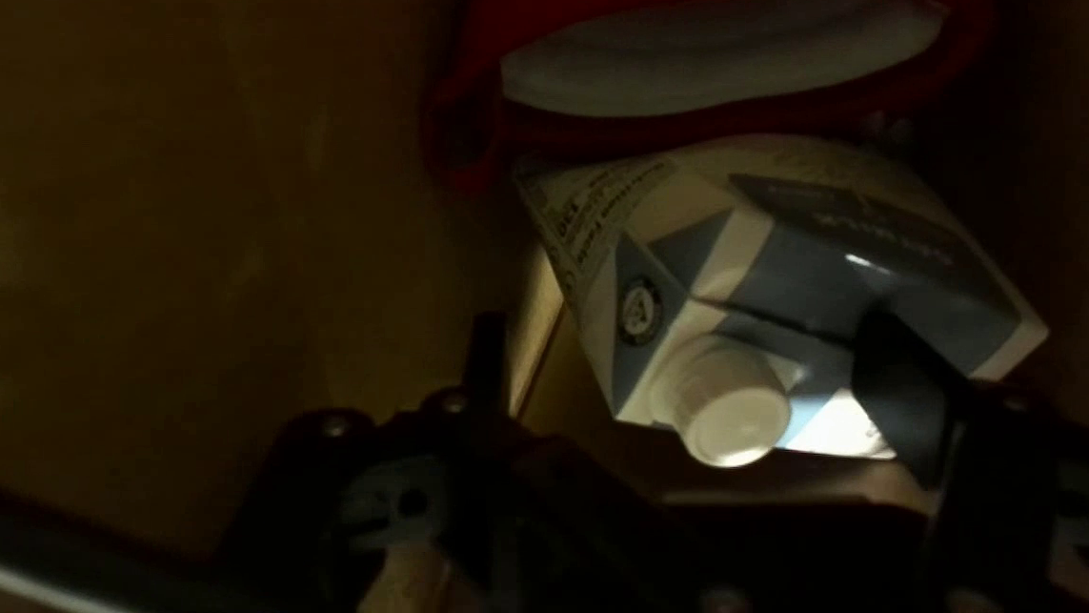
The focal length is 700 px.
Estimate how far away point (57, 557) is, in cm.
6.8
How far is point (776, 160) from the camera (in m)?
0.184
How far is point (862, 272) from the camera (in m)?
0.154
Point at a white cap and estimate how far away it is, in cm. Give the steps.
Location: (718, 397)
Endpoints: (675, 351), (770, 449)
Apparent size = sqrt((770 - 675)**2 + (449 - 351)**2) = 136 px
Physical size ~ 3.0 cm
Distance = focal length * physical size / apparent size = 700 * 3.0 / 136 = 15.4 cm
